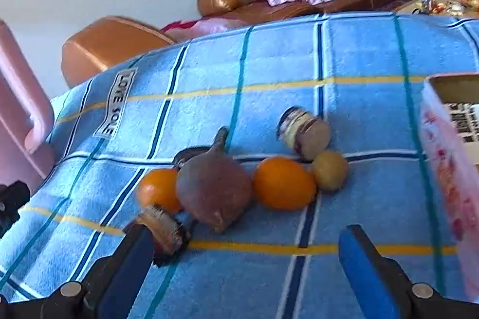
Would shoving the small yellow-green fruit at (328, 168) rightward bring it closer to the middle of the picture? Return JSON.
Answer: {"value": "no"}
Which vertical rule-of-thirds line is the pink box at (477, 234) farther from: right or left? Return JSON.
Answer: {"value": "left"}
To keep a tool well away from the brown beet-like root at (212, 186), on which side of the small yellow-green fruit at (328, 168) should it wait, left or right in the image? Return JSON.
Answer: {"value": "right"}
